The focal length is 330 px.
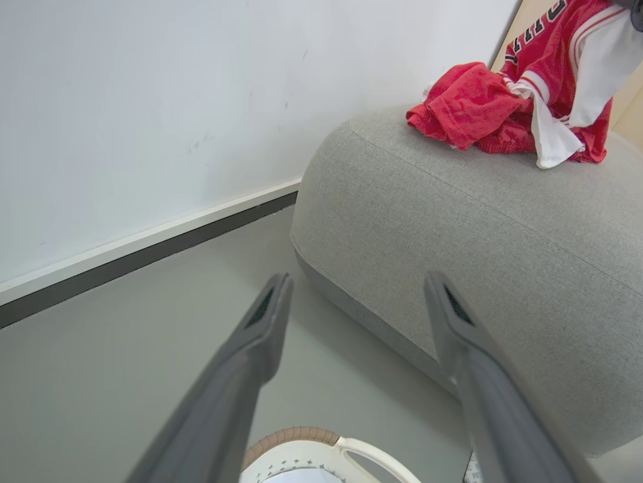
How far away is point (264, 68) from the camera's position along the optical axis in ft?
1.864

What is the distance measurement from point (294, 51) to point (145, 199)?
361 millimetres

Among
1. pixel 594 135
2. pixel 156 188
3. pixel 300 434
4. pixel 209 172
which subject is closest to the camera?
pixel 300 434

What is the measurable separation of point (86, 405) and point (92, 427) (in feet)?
0.100

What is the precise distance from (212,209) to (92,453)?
41.5 cm

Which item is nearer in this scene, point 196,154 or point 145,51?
point 145,51

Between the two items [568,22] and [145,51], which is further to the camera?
[145,51]

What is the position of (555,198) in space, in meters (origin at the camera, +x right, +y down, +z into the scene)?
(0.278, -0.051, 0.362)

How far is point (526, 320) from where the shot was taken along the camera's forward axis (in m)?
0.339

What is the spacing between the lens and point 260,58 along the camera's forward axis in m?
0.553

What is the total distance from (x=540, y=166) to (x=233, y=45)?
469 millimetres

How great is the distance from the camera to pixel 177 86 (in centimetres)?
47.6

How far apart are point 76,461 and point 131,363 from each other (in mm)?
124

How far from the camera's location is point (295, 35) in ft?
1.900

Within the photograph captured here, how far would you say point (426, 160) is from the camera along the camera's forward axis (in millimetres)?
401

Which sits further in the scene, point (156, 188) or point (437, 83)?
point (156, 188)

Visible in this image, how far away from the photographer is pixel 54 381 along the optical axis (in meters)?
0.412

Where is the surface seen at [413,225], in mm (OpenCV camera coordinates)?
(114, -20, 394)

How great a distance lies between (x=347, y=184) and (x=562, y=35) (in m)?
0.313

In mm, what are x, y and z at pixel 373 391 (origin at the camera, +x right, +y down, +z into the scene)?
(82, 236, 494)

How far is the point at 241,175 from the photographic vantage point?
2.177 ft

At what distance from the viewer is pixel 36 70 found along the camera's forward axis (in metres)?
0.351

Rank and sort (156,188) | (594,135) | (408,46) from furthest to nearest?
(408,46) > (156,188) > (594,135)
